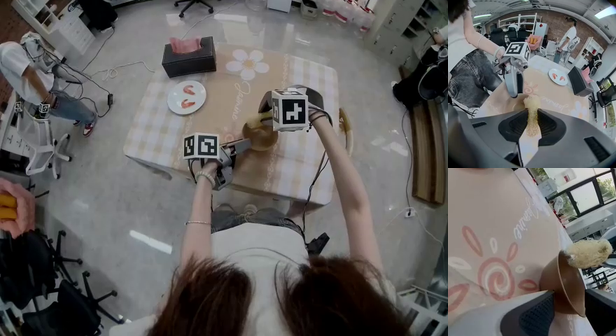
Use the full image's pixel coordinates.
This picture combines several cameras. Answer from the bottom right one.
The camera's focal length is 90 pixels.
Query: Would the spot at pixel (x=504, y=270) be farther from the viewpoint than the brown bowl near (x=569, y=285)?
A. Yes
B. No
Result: B
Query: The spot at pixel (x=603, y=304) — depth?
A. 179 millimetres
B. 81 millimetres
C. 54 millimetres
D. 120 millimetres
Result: C
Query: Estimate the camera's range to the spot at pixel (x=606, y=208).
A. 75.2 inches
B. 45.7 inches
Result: A
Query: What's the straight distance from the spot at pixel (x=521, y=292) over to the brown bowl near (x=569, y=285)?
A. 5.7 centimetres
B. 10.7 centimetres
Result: B
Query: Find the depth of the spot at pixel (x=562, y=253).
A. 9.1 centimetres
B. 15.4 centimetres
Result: B
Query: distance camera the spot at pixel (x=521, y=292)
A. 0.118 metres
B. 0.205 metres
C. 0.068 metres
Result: A
